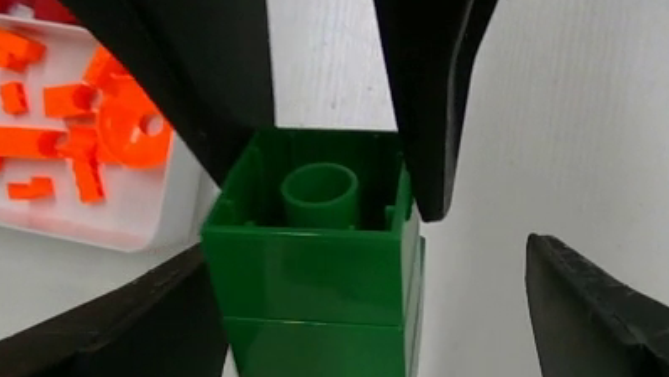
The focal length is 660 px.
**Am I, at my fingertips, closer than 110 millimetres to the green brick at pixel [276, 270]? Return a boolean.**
true

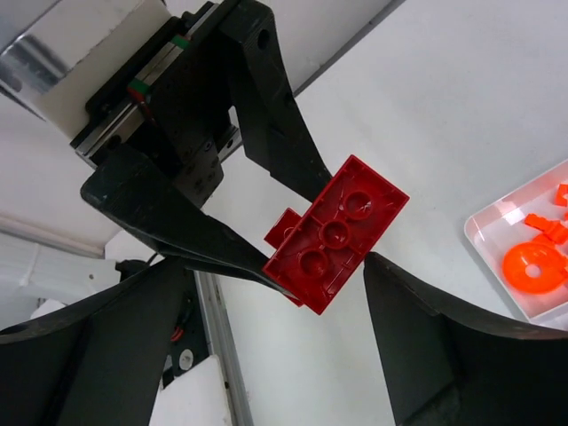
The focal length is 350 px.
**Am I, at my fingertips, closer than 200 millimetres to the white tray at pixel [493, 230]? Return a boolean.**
false

